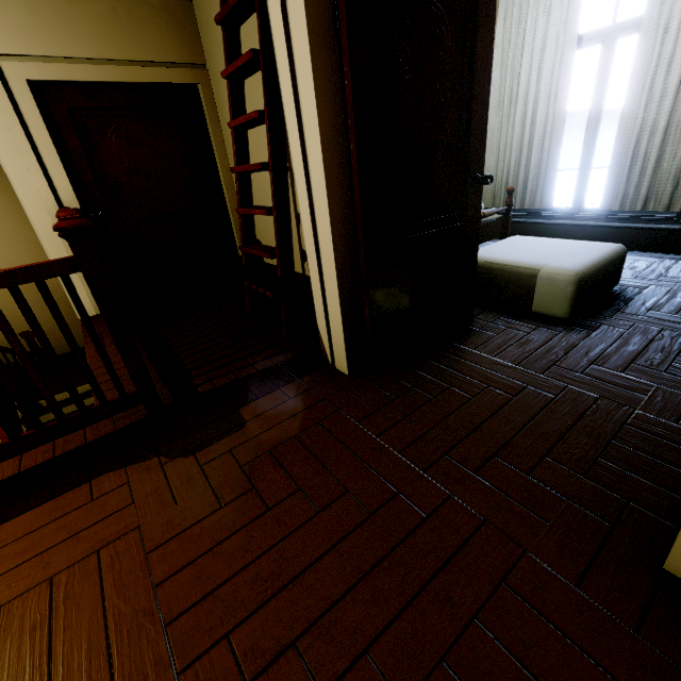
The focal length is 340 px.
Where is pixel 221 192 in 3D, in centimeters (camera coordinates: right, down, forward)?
(-148, -185, 423)

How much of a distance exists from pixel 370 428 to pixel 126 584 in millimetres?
1095

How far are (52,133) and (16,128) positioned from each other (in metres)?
0.26

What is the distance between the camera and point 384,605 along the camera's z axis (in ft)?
3.31

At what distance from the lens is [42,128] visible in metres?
3.08

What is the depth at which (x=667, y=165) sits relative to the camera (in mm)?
3141

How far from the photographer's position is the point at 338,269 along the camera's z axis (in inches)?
72.3

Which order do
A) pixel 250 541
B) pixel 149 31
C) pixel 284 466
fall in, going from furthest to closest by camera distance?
pixel 149 31, pixel 284 466, pixel 250 541

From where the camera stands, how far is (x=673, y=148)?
3.08m

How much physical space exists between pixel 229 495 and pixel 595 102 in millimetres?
4849

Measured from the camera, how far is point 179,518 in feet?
4.42

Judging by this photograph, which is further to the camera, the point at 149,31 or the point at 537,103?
the point at 537,103

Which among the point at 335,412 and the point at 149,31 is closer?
the point at 335,412

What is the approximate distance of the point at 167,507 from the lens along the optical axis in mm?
1403

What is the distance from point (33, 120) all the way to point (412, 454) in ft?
13.8

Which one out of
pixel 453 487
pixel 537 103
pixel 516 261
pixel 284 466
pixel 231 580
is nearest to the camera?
pixel 231 580

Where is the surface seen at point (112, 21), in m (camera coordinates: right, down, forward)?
(-2.11, -2.94, 3.14)

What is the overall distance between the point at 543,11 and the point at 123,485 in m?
5.35

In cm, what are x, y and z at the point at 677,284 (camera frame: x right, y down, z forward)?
(276, -46, 279)

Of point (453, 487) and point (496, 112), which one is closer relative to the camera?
point (453, 487)

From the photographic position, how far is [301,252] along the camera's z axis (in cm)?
351

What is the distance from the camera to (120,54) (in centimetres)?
324

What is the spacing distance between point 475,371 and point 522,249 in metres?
1.42
